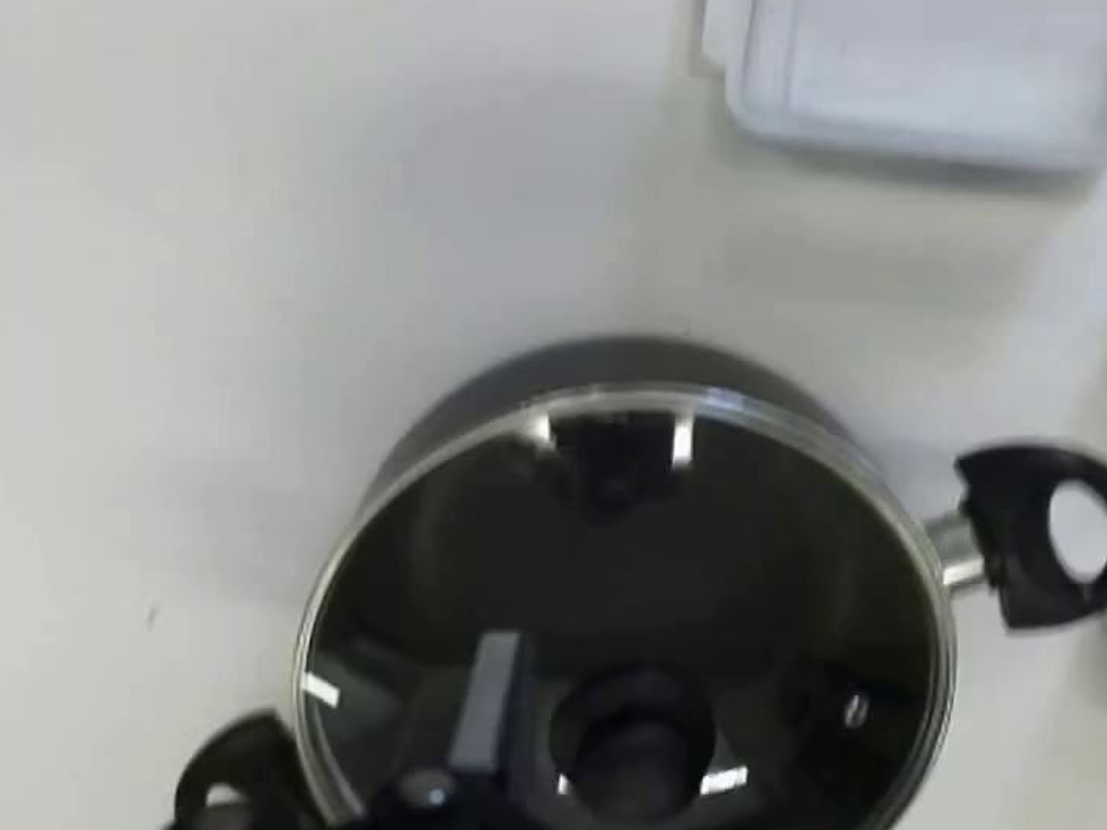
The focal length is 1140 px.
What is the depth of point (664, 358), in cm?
47.3
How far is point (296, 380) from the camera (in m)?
0.486
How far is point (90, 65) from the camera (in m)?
0.429
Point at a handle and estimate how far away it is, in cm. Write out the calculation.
Location: (1014, 474)
Endpoints: (1036, 445), (1080, 618)
Span in the image = sqrt((1080 - 1036)^2 + (618 - 445)^2) = 179 px
Actual span: about 6.6 cm
Distance = focal length * actual span / span in the image = 1140 * 6.6 / 179 = 42.0 cm
